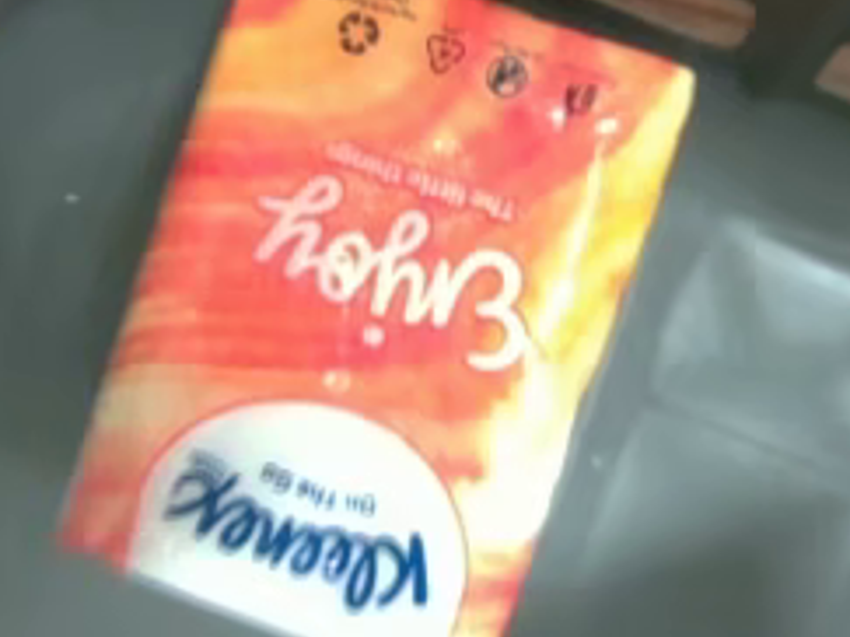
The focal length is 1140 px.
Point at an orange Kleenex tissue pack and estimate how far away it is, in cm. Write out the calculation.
Location: (428, 148)
Edge pixels: (155, 237), (585, 386)
Apparent size = √((585 - 155)² + (386 - 237)²) = 455 px
Physical size ≈ 5.2 cm
Distance = focal length · physical size / apparent size = 1140 · 5.2 / 455 = 13.0 cm
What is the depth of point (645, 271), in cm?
15.5
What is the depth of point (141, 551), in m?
0.127
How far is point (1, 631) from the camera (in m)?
0.153
